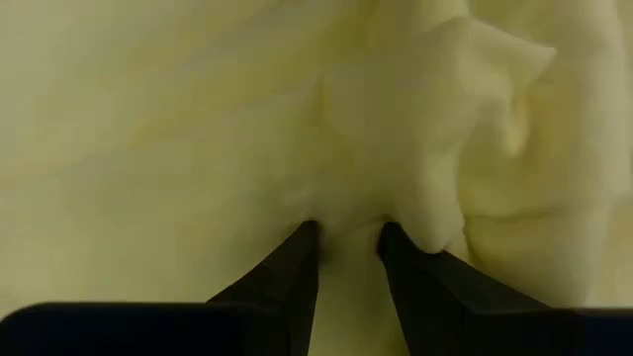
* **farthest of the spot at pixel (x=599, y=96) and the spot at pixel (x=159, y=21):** spot at pixel (x=159, y=21)
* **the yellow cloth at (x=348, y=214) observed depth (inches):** 4
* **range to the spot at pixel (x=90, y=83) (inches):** 5
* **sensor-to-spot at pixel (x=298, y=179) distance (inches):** 4
